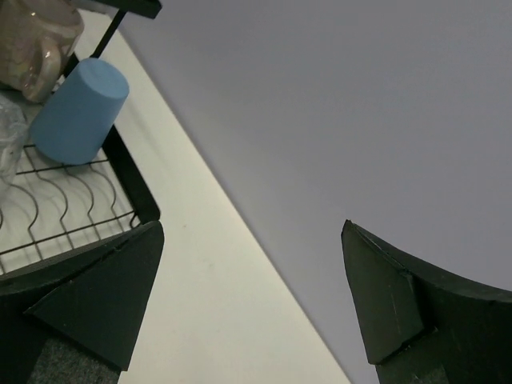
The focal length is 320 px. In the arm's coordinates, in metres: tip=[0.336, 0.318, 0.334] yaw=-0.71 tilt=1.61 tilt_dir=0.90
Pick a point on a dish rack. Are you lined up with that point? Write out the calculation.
Dish rack: at (59, 208)
Going straight down, the gripper lands at: (52, 361)
Offset right in the image ≈ -0.064 m, ignoring height (the point only appears right of the landing spot because of the viewpoint)
Offset up in the image ≈ 0.164 m
Image right, in the arm's axes = (cos(yaw), sin(yaw)) = (cos(-0.71), sin(-0.71)) = (0.758, -0.652)
Image up, in the arm's axes = (-sin(yaw), cos(yaw)) = (0.652, 0.758)
Move = offset right · image right + offset up · image up = -0.064 · (0.758, -0.652) + 0.164 · (0.652, 0.758) = (0.058, 0.166) m
New position = tip + move = (0.336, 0.318) + (0.058, 0.166) = (0.394, 0.484) m
Distance to move = √(0.058² + 0.166²) = 0.176 m
Lined up (within 0.02 m)? 0.176 ≥ 0.02, so no
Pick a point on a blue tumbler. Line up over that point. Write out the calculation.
Blue tumbler: at (72, 126)
Going straight down, the gripper lands at: (52, 361)
Offset right in the image ≈ -0.100 m, ignoring height (the point only appears right of the landing spot because of the viewpoint)
Offset up in the image ≈ 0.228 m
Image right, in the arm's axes = (cos(yaw), sin(yaw)) = (cos(-0.71), sin(-0.71)) = (0.758, -0.652)
Image up, in the arm's axes = (-sin(yaw), cos(yaw)) = (0.652, 0.758)
Move = offset right · image right + offset up · image up = -0.100 · (0.758, -0.652) + 0.228 · (0.652, 0.758) = (0.073, 0.238) m
New position = tip + move = (0.336, 0.318) + (0.073, 0.238) = (0.409, 0.556) m
Distance to move = √(0.073² + 0.238²) = 0.249 m
Lined up before the move (within 0.02 m)? 0.249 ≥ 0.02, so no
